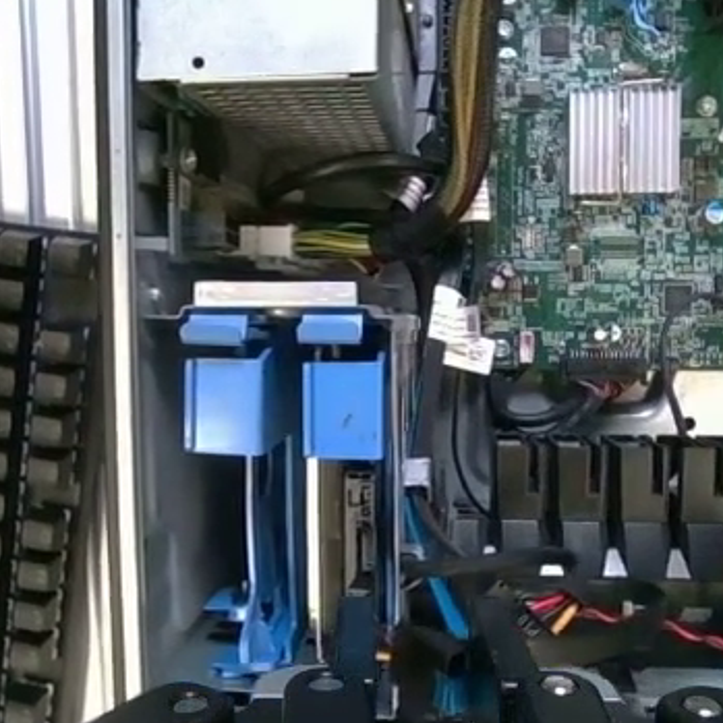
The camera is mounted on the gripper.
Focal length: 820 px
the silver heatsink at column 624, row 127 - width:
43 mm
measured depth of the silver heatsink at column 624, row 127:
331 mm
